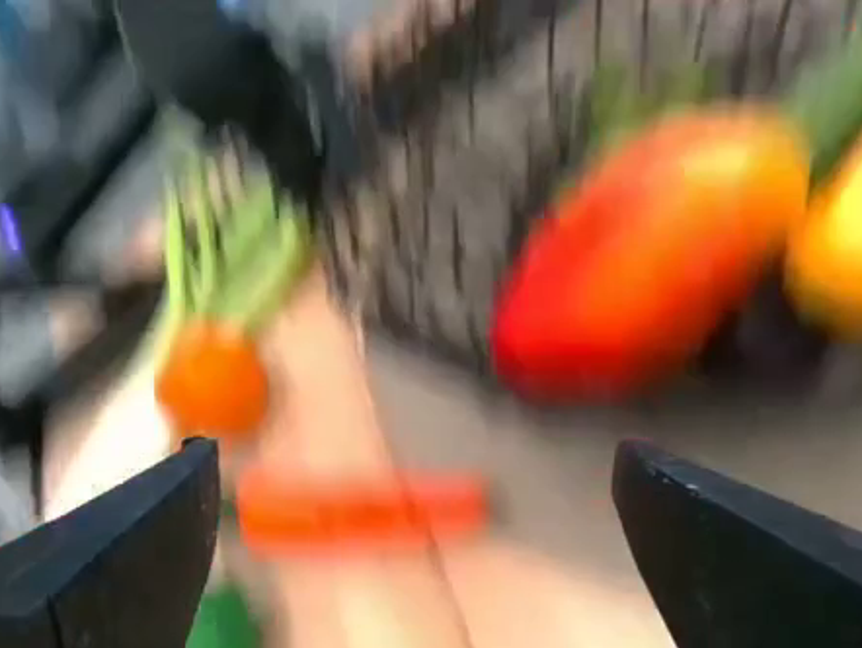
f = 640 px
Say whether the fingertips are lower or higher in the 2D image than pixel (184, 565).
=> higher
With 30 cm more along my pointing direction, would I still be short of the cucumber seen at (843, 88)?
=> no
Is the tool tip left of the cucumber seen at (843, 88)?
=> yes
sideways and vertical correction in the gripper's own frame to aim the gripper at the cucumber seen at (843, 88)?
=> right by 17.2 cm, then up by 6.7 cm
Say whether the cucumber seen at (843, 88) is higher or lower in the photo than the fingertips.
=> higher
